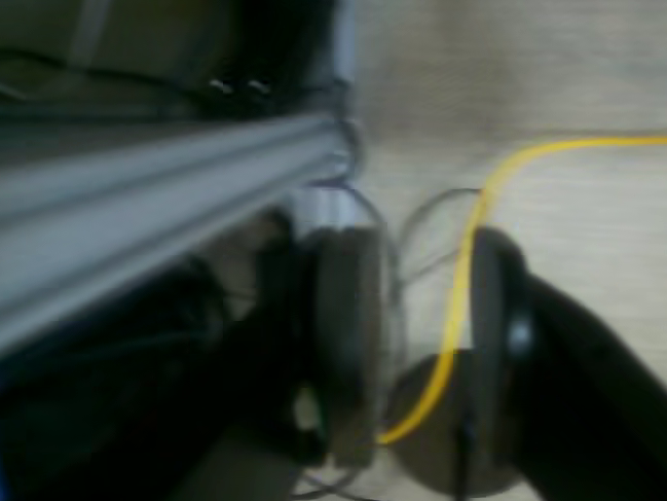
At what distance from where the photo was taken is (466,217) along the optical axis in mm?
662

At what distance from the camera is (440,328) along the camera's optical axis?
28.03 inches

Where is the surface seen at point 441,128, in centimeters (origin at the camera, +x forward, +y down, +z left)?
(63.9, -13.8, -12.4)

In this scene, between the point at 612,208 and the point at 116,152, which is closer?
the point at 116,152

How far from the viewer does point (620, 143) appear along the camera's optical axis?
58.5 centimetres

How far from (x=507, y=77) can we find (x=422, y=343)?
33.8 cm

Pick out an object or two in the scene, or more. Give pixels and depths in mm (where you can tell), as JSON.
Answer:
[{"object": "yellow cable", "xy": [585, 145]}, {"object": "aluminium frame rail", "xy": [19, 225], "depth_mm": 219}]

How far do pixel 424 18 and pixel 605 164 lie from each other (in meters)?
0.252

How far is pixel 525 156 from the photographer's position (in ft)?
2.035

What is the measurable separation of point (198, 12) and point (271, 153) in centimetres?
33.5

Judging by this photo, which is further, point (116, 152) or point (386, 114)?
point (386, 114)

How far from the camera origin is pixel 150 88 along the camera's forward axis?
2.383 ft

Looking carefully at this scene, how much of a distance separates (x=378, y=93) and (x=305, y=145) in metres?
0.179

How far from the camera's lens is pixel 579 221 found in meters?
0.612

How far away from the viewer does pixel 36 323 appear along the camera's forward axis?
0.222m

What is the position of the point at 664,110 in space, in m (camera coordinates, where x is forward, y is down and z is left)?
(0.572, -0.152, -0.356)

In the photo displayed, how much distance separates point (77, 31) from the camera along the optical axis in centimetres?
73.5
